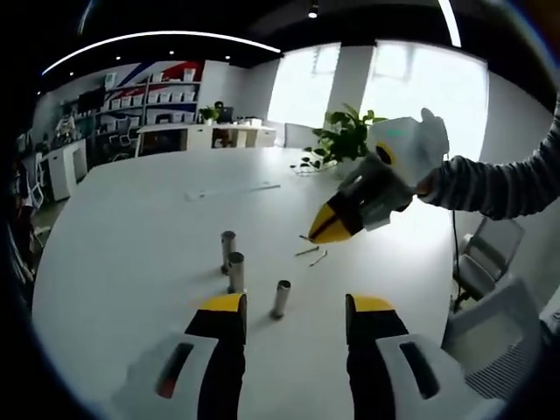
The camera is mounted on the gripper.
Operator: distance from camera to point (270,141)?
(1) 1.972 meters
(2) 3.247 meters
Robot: 2
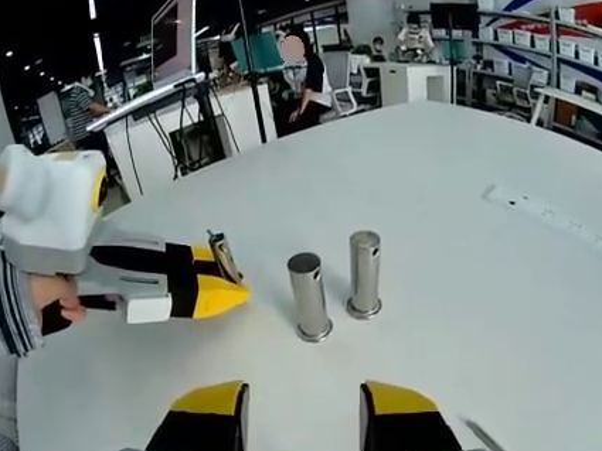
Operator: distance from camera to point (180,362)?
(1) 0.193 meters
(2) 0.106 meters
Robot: 1
